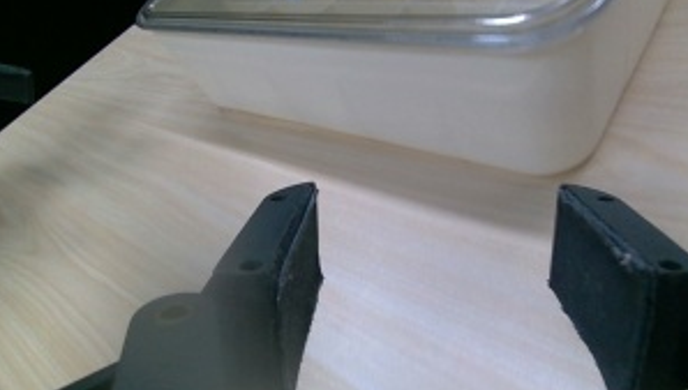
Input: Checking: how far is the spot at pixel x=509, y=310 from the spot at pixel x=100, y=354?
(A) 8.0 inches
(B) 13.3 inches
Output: A
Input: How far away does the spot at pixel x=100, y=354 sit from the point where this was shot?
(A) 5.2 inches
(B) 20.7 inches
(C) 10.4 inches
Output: C
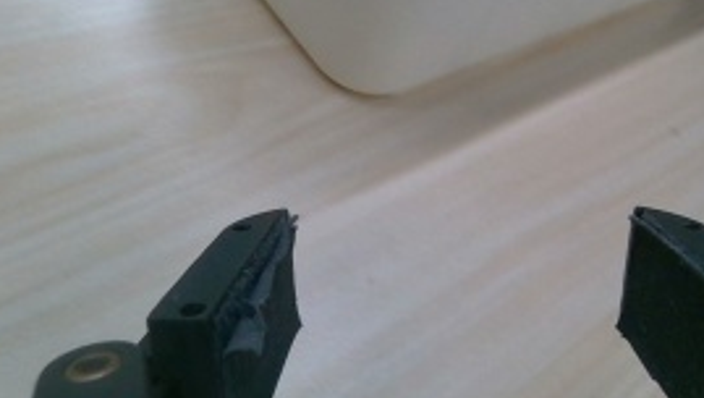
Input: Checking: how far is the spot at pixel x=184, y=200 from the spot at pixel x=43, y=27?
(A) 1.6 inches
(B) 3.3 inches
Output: B
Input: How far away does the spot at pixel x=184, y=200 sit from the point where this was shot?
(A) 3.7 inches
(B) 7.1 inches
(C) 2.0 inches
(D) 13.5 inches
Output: B
